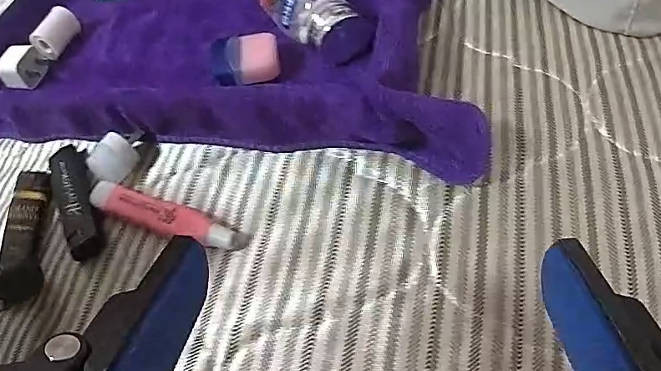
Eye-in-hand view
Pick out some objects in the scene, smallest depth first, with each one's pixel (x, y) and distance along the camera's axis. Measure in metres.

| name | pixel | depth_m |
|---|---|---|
| pink lip gloss tube | [159, 216] | 0.222 |
| pink and blue eraser | [253, 58] | 0.273 |

